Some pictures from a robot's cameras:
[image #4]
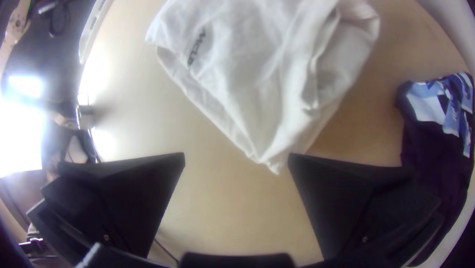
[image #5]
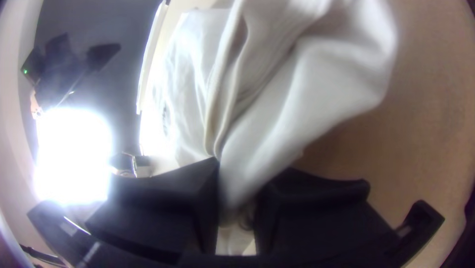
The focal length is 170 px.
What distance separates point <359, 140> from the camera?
About 87 mm from the camera.

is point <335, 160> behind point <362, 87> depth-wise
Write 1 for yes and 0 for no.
1

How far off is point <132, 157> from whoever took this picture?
Estimated at 532 mm.

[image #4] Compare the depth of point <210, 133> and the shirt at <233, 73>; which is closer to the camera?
That would be the shirt at <233, 73>.

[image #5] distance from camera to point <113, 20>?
Roughly 999 mm.

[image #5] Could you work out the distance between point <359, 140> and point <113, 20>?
Estimated: 1682 mm.

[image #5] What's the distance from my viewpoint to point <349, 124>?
93 mm or so.

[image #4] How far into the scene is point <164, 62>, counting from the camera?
Its depth is about 252 mm.

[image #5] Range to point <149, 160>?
Looks like 552 mm.

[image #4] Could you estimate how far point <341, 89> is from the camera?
Its depth is about 141 mm.

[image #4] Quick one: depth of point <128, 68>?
Roughly 328 mm.

